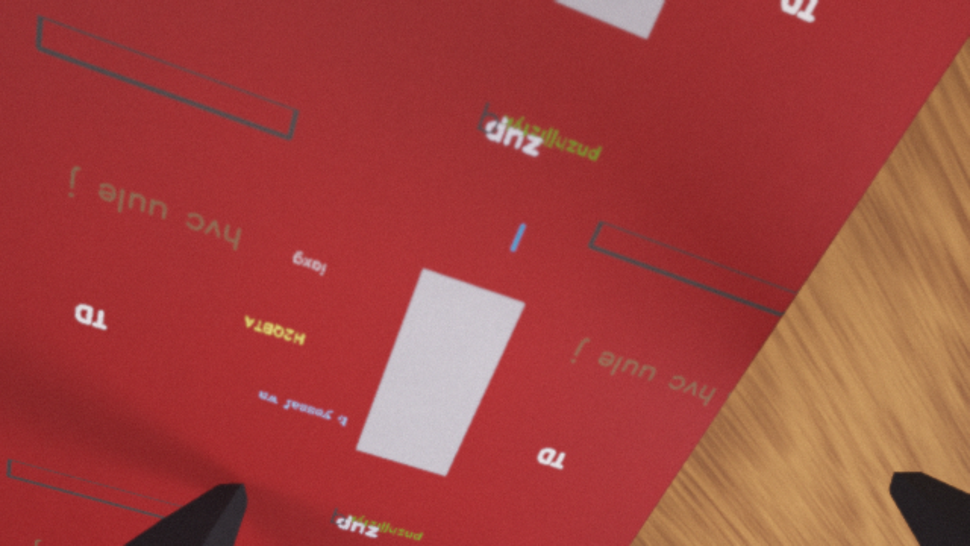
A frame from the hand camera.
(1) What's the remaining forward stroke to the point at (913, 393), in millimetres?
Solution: 21 millimetres.
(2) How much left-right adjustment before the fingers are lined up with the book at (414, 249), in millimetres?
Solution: Left 23 millimetres.
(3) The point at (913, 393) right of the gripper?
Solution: Yes.
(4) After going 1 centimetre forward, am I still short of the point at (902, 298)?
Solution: Yes.
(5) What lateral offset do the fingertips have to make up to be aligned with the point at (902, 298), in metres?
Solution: Right 0.06 metres.
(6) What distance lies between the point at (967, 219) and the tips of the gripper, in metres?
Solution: 0.08 metres.
